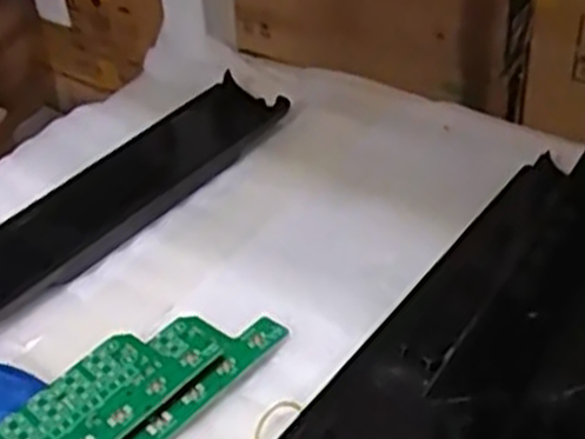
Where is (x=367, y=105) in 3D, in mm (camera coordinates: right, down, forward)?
(51, -78, 634)

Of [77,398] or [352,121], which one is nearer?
[77,398]

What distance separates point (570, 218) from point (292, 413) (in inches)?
6.47

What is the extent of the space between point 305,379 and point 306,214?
12.7 centimetres

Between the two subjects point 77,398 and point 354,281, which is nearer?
point 77,398

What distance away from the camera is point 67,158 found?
591 mm

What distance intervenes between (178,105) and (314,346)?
23.5 cm

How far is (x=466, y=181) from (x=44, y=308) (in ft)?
0.823

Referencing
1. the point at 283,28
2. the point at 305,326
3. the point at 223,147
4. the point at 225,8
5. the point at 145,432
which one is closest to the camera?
the point at 145,432

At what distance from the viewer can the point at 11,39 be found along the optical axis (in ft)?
6.481

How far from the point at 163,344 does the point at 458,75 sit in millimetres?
1042

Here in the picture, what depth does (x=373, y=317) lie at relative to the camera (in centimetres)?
47.1

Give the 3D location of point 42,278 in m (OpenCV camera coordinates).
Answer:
(-0.136, 0.032, 0.497)

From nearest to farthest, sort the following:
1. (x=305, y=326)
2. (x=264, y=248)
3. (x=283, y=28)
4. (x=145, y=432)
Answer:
(x=145, y=432)
(x=305, y=326)
(x=264, y=248)
(x=283, y=28)

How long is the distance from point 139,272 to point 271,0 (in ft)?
3.633

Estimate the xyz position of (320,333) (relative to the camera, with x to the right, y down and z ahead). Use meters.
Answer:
(0.014, 0.057, 0.469)

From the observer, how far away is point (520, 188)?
53.2 centimetres

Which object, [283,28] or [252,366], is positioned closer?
[252,366]

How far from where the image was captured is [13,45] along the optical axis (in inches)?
78.21

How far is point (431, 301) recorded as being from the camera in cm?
47.6

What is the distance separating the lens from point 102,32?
1.798 metres

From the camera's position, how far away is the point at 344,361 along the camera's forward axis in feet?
1.483

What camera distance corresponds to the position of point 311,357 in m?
0.457
